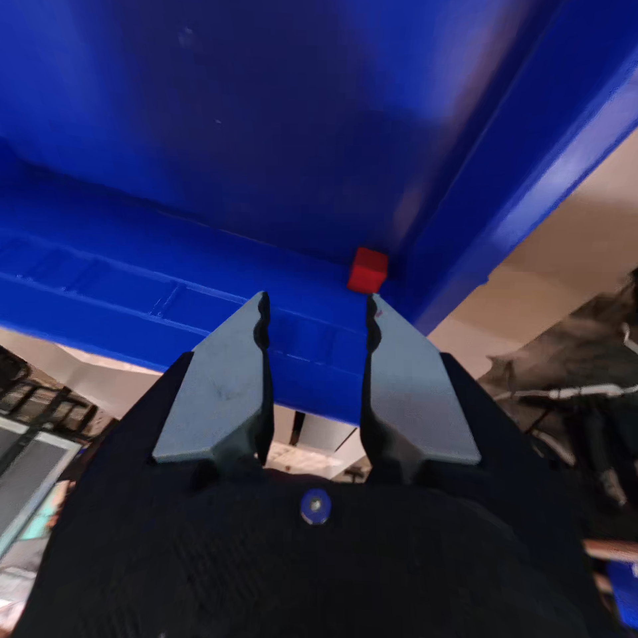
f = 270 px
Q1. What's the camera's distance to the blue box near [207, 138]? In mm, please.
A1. 141 mm

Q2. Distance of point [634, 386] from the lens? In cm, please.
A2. 135 cm

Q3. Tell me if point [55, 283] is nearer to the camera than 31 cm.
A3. Yes

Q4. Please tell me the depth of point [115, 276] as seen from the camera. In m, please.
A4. 0.15 m

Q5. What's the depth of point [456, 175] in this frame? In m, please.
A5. 0.13 m

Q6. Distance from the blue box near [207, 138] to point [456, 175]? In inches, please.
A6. 5 in

